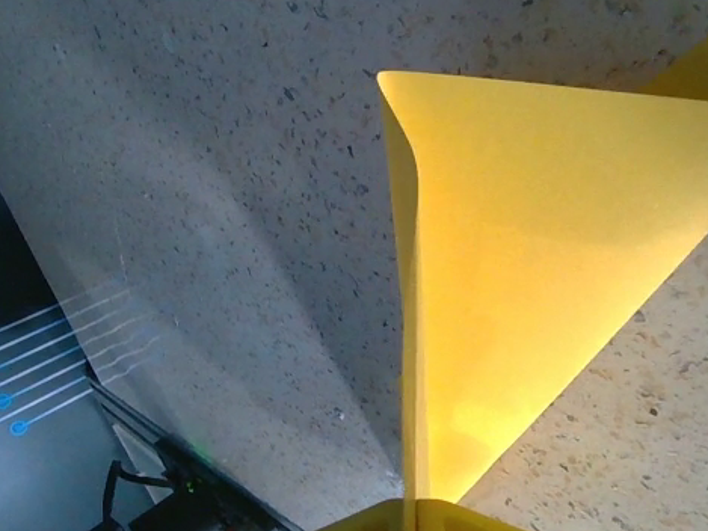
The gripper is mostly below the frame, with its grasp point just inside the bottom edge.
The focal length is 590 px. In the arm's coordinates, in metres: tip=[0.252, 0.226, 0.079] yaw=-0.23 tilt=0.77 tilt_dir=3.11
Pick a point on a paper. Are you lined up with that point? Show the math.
Paper: at (550, 204)
Spot straight below the gripper: (623, 334)
Offset right in the image ≈ -0.016 m
Offset up in the image ≈ 0.031 m
Image right, in the arm's axes = (cos(yaw), sin(yaw)) = (cos(-0.23), sin(-0.23)) = (0.974, -0.228)
Image up, in the arm's axes = (-sin(yaw), cos(yaw)) = (0.228, 0.974)
Move = offset right · image right + offset up · image up = -0.016 · (0.974, -0.228) + 0.031 · (0.228, 0.974) = (-0.009, 0.034) m
Goal = tip + move = (0.252, 0.226) + (-0.009, 0.034) = (0.243, 0.260) m
Distance to move = √((-0.009)² + 0.034²) = 0.035 m
Lined up (within 0.02 m)? 0.035 ≥ 0.02, so no
